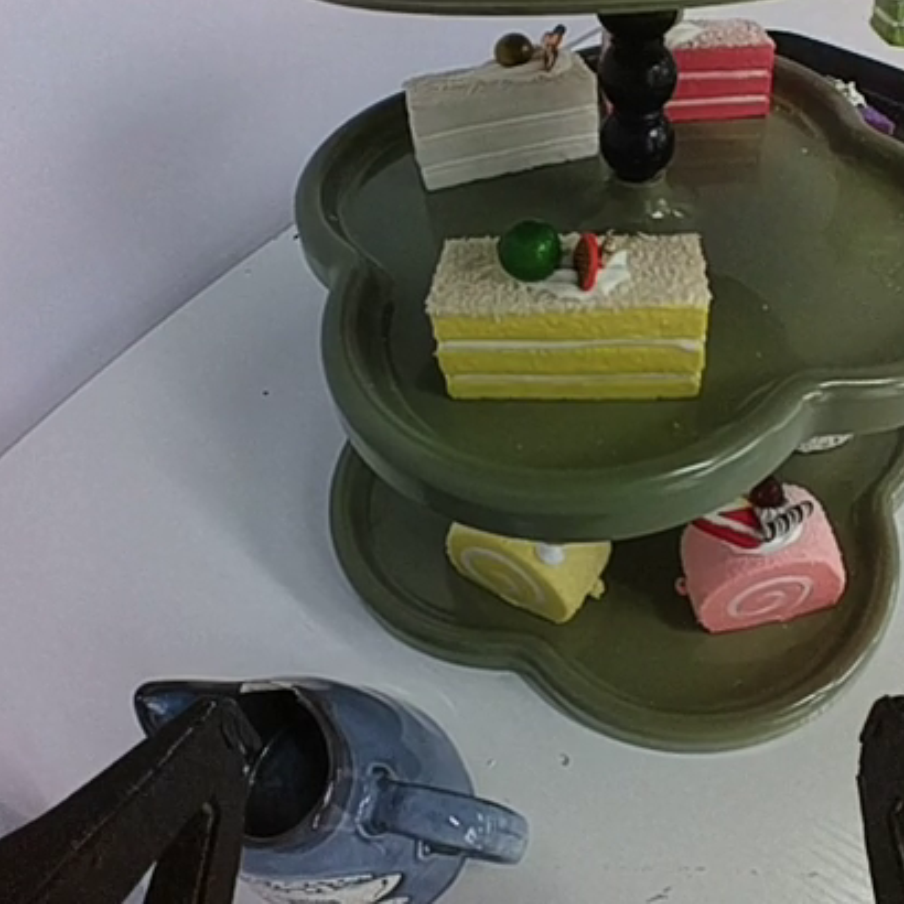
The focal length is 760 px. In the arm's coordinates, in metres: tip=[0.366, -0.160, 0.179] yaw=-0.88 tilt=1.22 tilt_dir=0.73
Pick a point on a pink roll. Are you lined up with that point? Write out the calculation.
Pink roll: pixel (744, 585)
Where the gripper would land if it went straight down: (618, 874)
Error right in the picture ≈ 0.050 m
Error up in the picture ≈ 0.094 m
Picture right, in the arm's axes = (cos(yaw), sin(yaw)) = (cos(-0.88), sin(-0.88)) = (0.637, -0.771)
Picture up, in the arm's axes = (-sin(yaw), cos(yaw)) = (0.771, 0.637)
Move = error right × picture right + error up × picture up = 0.050 × (0.637, -0.771) + 0.094 × (0.771, 0.637) = (0.104, 0.021) m
New position = tip + move = (0.366, -0.160) + (0.104, 0.021) = (0.470, -0.139) m
Length of the move = √(0.104² + 0.021²) = 0.106 m
Lined up (within 0.02 m)? 0.106 ≥ 0.02, so no
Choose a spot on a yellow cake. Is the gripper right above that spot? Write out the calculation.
Yellow cake: pixel (627, 340)
Where the gripper would land if it went straight down: (618, 874)
Error right in the picture ≈ 0.015 m
Error up in the picture ≈ 0.099 m
Picture right, in the arm's axes = (cos(yaw), sin(yaw)) = (cos(-0.88), sin(-0.88)) = (0.637, -0.771)
Picture up, in the arm's axes = (-sin(yaw), cos(yaw)) = (0.771, 0.637)
Move = error right × picture right + error up × picture up = 0.015 × (0.637, -0.771) + 0.099 × (0.771, 0.637) = (0.086, 0.051) m
New position = tip + move = (0.366, -0.160) + (0.086, 0.051) = (0.452, -0.109) m
Length of the move = √(0.086² + 0.051²) = 0.100 m
Lined up (within 0.02 m)? 0.100 ≥ 0.02, so no
